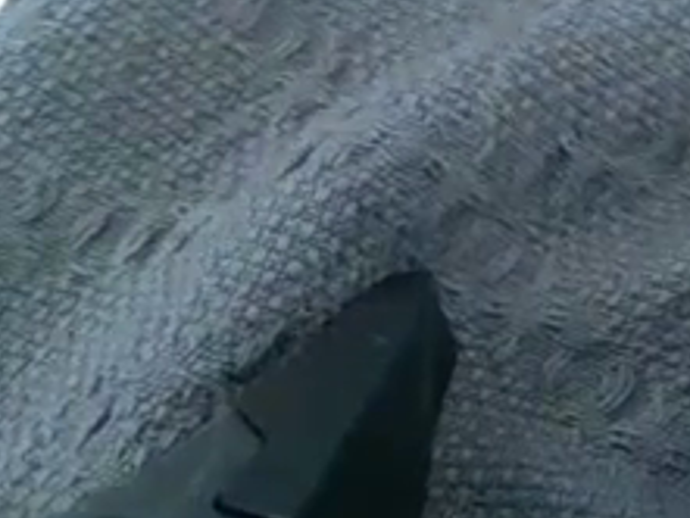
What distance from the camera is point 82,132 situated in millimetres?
123

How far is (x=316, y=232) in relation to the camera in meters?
0.11

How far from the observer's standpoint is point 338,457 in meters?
0.07

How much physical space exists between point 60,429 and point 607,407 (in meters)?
0.06

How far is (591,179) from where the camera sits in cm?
11.4

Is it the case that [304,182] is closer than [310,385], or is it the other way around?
[310,385]

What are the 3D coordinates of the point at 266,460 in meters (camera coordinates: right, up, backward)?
(-0.005, -0.013, -0.069)

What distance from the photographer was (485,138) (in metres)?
0.11

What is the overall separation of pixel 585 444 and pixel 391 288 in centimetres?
2.8

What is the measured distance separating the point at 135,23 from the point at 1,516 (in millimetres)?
56

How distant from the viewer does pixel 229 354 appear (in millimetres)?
114

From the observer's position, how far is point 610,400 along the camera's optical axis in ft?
0.36

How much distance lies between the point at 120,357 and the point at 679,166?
2.62 inches

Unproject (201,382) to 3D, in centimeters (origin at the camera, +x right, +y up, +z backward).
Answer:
(-1.5, -1.3, -11.4)

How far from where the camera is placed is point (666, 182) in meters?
0.11

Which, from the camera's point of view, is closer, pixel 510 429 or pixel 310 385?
pixel 310 385

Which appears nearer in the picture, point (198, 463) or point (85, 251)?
point (198, 463)

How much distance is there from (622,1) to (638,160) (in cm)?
2.0

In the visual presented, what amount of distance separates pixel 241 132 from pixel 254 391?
5.1 centimetres

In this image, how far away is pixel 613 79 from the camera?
4.46 inches

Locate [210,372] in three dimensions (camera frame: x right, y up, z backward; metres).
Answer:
(-0.014, -0.012, -0.114)
